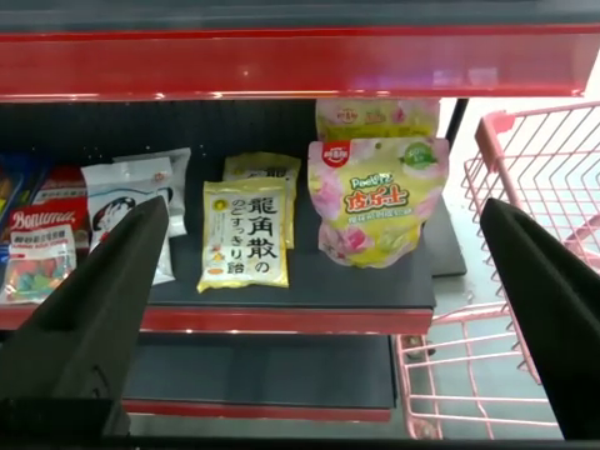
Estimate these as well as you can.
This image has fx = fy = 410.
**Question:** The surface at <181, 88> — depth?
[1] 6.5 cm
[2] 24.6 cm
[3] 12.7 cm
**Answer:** [2]

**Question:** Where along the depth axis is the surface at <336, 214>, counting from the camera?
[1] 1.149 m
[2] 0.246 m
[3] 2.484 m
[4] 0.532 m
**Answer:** [4]

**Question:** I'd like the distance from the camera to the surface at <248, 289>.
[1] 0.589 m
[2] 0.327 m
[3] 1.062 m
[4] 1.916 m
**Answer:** [1]

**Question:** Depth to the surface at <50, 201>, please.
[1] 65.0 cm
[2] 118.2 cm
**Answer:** [1]

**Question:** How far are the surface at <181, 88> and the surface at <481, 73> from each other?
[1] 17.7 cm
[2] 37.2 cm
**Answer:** [1]

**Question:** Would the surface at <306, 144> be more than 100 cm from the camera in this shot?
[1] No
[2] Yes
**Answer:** [1]

